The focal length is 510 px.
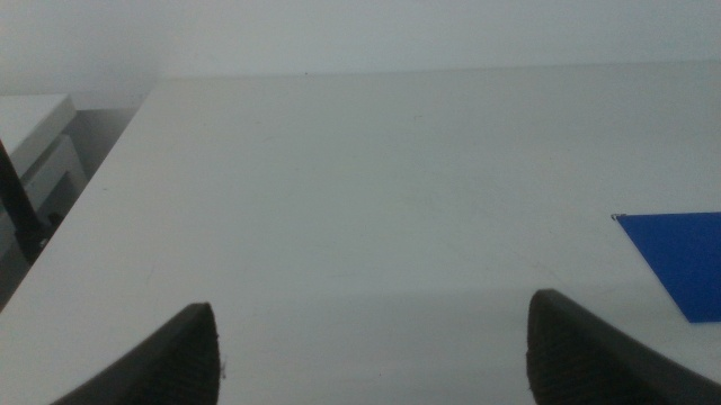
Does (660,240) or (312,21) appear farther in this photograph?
(312,21)

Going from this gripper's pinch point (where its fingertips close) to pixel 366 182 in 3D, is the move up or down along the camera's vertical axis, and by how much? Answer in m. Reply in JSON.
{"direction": "up", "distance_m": 0.047}

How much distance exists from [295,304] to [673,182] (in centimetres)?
30.9

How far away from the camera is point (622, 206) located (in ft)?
1.239

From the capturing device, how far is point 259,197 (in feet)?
1.312

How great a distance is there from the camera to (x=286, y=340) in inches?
11.01

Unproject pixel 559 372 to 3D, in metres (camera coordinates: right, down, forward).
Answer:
(0.040, 0.034, 0.103)

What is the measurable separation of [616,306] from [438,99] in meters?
0.316

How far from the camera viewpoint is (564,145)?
0.458 m

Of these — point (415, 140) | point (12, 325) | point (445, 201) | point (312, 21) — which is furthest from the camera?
point (312, 21)

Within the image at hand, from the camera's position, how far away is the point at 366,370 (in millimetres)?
263

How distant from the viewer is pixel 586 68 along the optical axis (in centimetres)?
61.9

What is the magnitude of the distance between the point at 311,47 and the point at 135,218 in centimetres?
31.1

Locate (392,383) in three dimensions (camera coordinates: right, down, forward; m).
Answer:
(0.016, 0.090, 0.256)

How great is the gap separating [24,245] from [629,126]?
547 mm

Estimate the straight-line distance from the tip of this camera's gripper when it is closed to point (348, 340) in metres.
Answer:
0.166

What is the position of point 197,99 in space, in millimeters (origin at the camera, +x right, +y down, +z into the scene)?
(-182, -116, 573)

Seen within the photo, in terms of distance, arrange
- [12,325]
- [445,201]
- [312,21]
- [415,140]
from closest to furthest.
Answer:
[12,325]
[445,201]
[415,140]
[312,21]

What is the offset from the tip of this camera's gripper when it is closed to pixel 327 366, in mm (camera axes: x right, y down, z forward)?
(-21, 54, 146)

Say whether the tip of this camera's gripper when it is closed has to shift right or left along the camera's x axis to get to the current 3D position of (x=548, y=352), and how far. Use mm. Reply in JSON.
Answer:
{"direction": "right", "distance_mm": 36}

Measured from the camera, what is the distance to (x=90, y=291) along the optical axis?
1.034 feet

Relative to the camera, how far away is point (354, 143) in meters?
0.473

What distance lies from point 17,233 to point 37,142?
0.448 ft

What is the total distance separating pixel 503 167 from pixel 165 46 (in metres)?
0.410

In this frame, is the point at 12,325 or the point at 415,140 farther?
the point at 415,140

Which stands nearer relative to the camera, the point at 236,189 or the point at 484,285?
the point at 484,285

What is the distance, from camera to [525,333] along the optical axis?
280 mm
